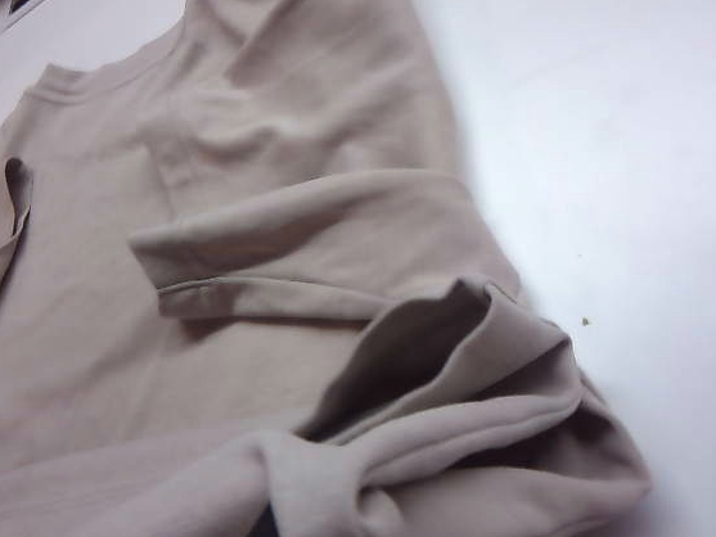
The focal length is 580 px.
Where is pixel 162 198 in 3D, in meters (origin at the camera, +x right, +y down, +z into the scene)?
(-0.111, -0.040, 0.332)

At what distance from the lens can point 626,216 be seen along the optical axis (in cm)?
19.8

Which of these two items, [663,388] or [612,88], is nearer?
[663,388]

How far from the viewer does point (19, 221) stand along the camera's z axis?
39.9 cm

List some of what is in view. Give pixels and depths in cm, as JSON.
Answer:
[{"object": "T-shirt", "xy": [189, 342], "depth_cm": 28.2}, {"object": "collar", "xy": [72, 79], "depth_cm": 42.7}]

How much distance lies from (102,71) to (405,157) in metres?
0.29

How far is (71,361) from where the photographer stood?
322mm

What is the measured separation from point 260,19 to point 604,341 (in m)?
0.25

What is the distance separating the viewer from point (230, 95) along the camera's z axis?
0.32 meters

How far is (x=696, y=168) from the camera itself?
192 millimetres

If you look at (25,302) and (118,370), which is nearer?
(118,370)

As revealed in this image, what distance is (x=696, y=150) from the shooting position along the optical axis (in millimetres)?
194

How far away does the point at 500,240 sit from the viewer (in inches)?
8.56

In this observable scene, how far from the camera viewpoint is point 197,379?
27.1 cm

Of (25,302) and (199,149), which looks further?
(25,302)

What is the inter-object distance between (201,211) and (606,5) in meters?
0.21

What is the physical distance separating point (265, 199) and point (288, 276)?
34mm

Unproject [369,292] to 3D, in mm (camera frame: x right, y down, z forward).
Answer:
(4, 9, 225)
